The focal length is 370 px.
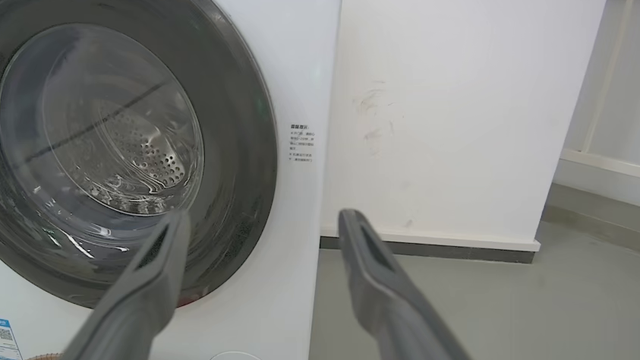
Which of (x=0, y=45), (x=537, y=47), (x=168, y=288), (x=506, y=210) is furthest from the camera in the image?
(x=506, y=210)

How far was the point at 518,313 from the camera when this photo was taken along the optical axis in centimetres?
98.3

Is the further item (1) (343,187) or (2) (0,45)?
(1) (343,187)

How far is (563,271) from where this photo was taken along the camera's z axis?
118.4 centimetres

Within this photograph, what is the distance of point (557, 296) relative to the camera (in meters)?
1.063

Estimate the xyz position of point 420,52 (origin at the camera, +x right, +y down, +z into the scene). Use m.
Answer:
(0.245, -0.317, 0.999)

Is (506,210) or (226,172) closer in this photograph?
(226,172)

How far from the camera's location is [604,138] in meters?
1.478

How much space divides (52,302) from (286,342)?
1.290 ft

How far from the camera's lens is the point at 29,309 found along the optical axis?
1.814ft

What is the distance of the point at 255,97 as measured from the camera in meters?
0.398

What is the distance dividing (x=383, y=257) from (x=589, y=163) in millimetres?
1697

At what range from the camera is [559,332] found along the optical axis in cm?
93.1

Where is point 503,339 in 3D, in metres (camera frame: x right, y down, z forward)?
(0.406, 0.356, 0.887)

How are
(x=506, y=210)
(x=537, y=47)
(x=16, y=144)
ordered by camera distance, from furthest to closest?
(x=506, y=210)
(x=537, y=47)
(x=16, y=144)

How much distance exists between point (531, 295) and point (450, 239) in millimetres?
243

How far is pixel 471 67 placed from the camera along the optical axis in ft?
3.326

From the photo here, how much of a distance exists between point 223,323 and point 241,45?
406mm

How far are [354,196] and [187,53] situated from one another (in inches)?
31.37

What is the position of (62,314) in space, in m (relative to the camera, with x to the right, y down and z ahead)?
(-0.428, 0.224, 0.554)

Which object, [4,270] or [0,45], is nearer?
[0,45]

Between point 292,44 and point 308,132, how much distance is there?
10.0cm

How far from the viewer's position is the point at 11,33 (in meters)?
0.400
